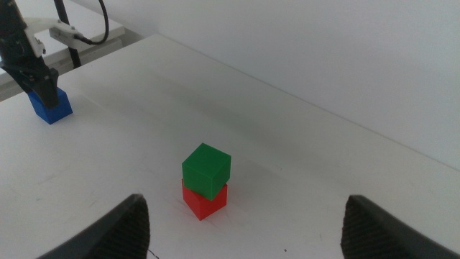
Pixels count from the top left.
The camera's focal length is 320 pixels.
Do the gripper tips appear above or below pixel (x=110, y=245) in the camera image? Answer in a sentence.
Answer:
The gripper tips appear above pixel (x=110, y=245) in the camera image.
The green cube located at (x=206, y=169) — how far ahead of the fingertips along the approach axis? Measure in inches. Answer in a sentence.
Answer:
The fingertips would draw level with the green cube located at (x=206, y=169) after a forward move of 11.6 in.
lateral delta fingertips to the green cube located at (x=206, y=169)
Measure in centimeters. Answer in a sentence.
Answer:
The sideways correction needed to align the end effector with the green cube located at (x=206, y=169) is 4.0 cm to the left.
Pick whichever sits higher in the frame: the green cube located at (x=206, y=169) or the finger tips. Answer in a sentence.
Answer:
The green cube located at (x=206, y=169) is higher in the frame.
